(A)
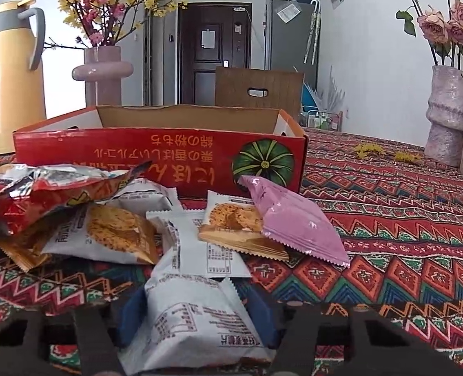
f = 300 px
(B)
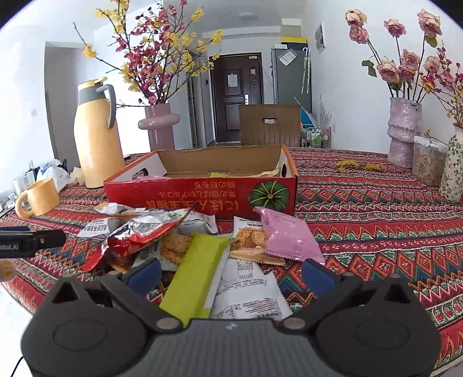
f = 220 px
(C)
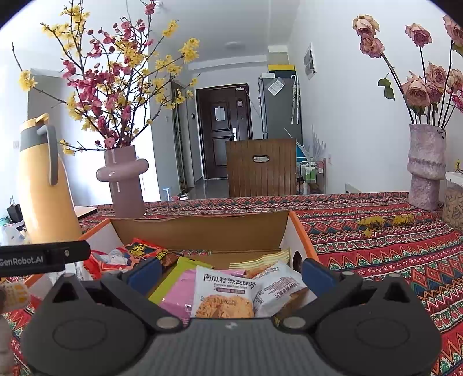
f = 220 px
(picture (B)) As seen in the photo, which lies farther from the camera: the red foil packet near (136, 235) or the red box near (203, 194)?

The red box is deeper.

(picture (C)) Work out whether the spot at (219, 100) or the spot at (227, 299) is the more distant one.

The spot at (219, 100), it's more distant.

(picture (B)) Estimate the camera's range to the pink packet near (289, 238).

0.226 m or so.

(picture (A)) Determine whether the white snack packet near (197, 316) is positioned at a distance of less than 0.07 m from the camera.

No.

